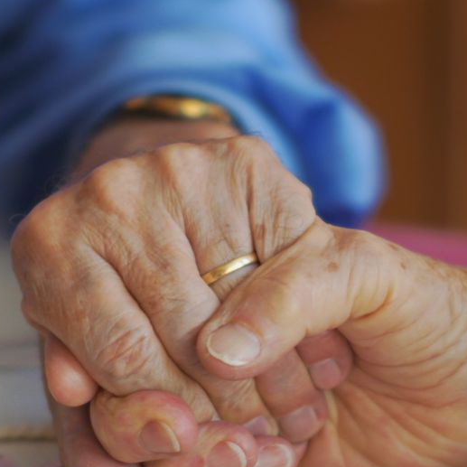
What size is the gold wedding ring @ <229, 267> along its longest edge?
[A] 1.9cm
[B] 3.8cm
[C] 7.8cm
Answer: A
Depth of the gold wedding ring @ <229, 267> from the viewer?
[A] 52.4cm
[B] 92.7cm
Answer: A
